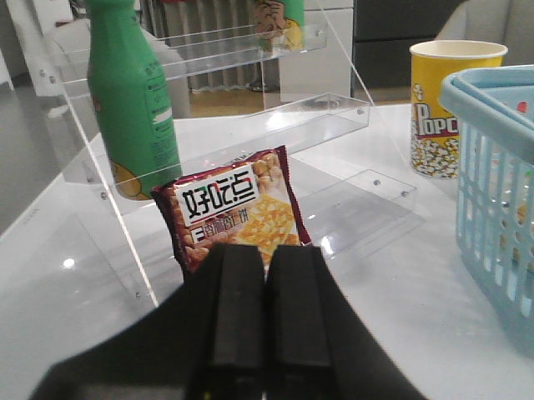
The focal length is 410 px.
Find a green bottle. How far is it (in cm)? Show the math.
Position in the image: (132, 100)
Edge pixels: (93, 104), (166, 88)
Size in the image = √((166 − 93)² + (104 − 88)²) = 75 px
Actual size ≈ 6.4 cm
Distance = focal length × actual size / size in the image = 410 × 6.4 / 75 = 35.0 cm
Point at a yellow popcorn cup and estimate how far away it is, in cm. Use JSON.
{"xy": [430, 89], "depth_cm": 55.4}
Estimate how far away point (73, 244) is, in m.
0.511
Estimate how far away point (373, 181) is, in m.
0.613
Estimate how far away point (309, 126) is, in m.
0.493
